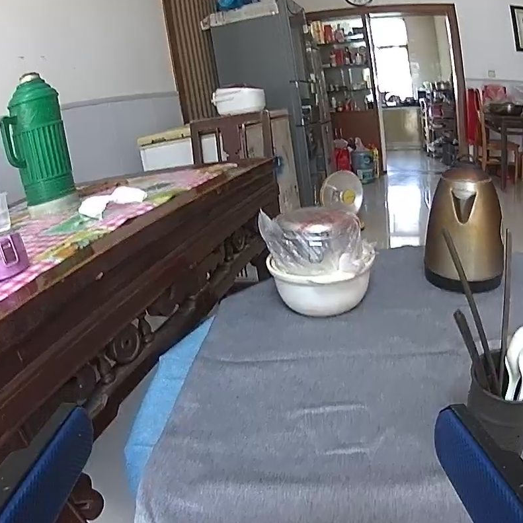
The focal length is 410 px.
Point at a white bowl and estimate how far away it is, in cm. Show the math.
Pixel: (314, 297)
Edges: (276, 285), (367, 285)
Size in pixels = 367 − 276 = 91 px
Actual size ≈ 15.2 cm
Depth = focal length × actual size / size in pixels = 410 × 15.2 / 91 = 68.5 cm
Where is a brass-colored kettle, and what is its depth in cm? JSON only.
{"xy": [465, 205], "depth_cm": 60.8}
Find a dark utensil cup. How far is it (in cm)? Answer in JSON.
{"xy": [505, 420], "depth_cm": 30.3}
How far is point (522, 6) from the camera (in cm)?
298.7
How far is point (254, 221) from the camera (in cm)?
98.7
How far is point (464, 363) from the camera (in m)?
0.494
